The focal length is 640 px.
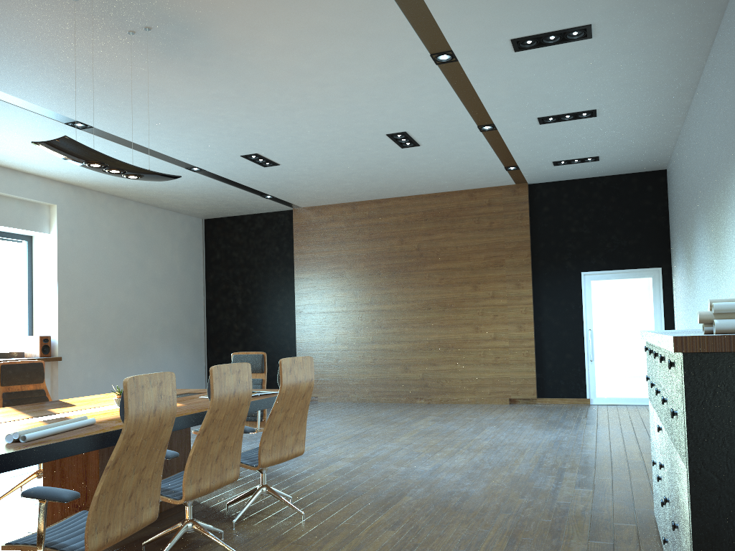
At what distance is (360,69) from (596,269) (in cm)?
609

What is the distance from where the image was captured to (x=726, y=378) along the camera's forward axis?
2.10 meters

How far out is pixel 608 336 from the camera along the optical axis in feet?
33.8

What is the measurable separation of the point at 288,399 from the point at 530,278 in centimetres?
715

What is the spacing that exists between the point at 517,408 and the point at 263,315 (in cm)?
527

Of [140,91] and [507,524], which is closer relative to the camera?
[507,524]

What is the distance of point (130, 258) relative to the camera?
11.0m

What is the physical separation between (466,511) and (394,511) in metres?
0.51

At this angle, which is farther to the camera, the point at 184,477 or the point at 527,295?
the point at 527,295

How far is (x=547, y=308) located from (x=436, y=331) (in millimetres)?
1911

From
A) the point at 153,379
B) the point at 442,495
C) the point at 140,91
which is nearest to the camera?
the point at 153,379

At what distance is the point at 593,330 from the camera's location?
1035cm

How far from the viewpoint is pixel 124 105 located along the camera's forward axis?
21.7 feet

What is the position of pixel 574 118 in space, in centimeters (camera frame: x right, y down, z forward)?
(243, -218, 745)

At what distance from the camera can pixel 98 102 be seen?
6500 mm

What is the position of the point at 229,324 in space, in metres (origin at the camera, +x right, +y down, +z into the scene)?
(-2.78, 0.40, 12.80)

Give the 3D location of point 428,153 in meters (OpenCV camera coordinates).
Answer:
(0.84, -2.08, 8.73)

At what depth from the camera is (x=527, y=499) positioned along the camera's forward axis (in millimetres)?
4727

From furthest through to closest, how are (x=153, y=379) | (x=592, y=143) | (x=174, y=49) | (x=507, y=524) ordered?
(x=592, y=143) → (x=174, y=49) → (x=507, y=524) → (x=153, y=379)

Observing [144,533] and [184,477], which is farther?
[144,533]

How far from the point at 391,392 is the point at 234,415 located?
310 inches

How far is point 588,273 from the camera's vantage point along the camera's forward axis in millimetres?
10388

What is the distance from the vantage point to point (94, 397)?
5.36 meters
